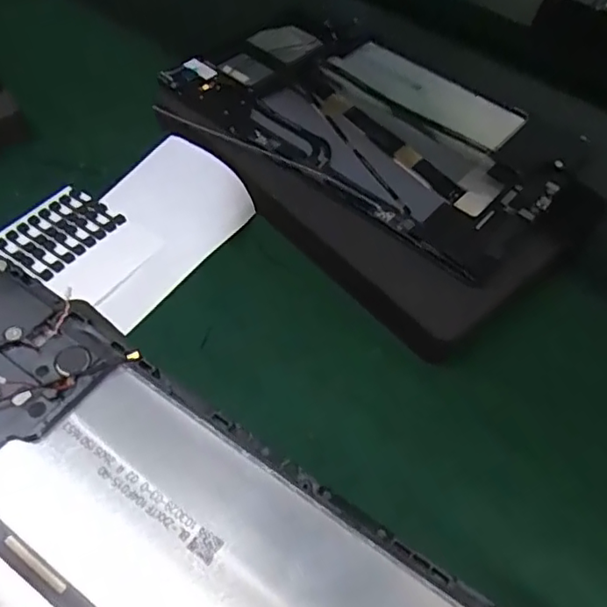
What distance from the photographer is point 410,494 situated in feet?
0.809

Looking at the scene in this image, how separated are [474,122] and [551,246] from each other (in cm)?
11.1

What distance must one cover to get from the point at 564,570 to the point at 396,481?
7.3 cm

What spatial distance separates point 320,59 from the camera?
1.320 ft

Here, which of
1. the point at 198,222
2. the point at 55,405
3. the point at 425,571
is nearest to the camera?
the point at 425,571

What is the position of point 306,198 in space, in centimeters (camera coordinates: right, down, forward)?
(0.2, -5.8, 32.8)

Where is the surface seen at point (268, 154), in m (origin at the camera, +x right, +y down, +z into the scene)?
(-0.020, -0.086, 0.344)

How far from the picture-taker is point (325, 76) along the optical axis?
393 mm

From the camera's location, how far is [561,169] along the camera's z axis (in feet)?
1.162

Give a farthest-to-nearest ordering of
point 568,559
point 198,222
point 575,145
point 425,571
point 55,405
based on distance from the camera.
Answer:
1. point 575,145
2. point 198,222
3. point 568,559
4. point 55,405
5. point 425,571

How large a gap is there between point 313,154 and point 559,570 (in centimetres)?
24.5

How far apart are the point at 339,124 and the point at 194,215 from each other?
0.112 meters

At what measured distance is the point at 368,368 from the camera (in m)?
0.286

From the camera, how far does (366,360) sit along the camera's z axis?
28.8cm

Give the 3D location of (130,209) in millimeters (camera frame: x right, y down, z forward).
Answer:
(-95, -52, 325)

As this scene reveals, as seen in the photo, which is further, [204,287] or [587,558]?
[204,287]

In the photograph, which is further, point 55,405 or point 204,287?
point 204,287

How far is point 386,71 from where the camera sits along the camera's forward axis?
1.353ft

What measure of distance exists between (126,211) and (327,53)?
0.186 m

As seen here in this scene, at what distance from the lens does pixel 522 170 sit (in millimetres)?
350

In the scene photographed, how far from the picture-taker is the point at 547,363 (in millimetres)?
292

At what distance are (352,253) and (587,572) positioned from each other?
0.174 meters
